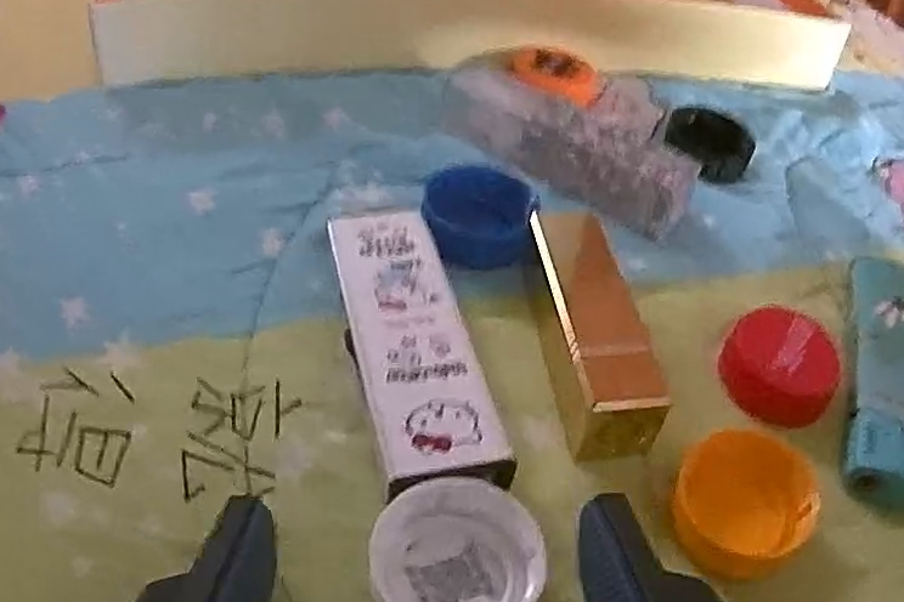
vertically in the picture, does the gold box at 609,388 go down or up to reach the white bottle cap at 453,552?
down
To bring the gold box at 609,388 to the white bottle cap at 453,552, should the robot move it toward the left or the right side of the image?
left
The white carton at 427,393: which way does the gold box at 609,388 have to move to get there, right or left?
left
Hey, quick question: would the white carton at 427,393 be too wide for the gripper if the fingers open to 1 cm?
yes
